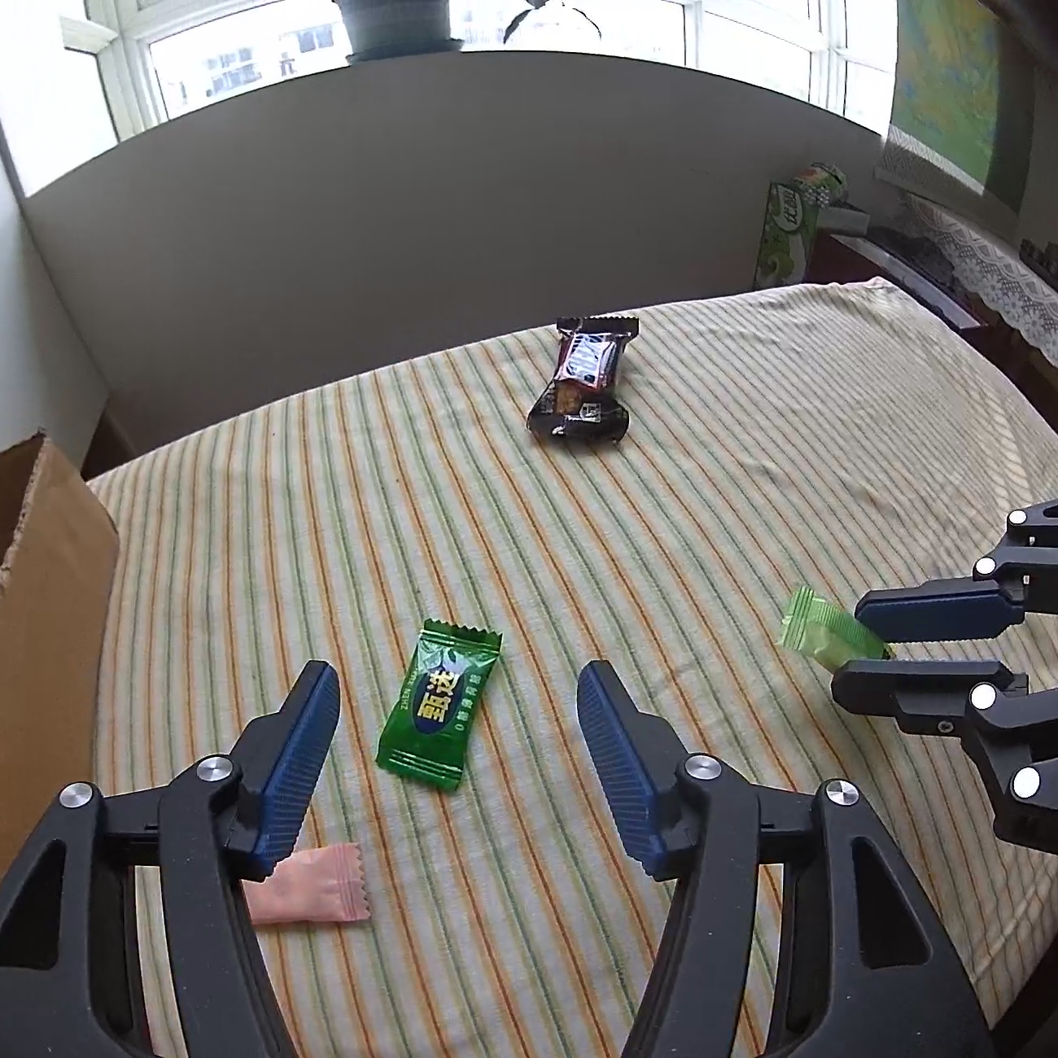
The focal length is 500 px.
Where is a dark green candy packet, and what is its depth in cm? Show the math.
Location: (425, 736)
Endpoints: (401, 690), (475, 712)
Size in the image = sqrt((475 - 401)^2 + (712 - 690)^2) = 77 px
Actual size: about 2.2 cm
Depth = focal length * actual size / size in the image = 500 * 2.2 / 77 = 14.3 cm
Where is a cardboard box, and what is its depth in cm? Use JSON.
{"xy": [36, 526], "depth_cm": 12.5}
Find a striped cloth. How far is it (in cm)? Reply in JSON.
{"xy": [827, 439], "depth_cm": 18.8}
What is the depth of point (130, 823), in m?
0.061
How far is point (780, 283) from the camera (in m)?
0.688
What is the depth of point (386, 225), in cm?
53.3
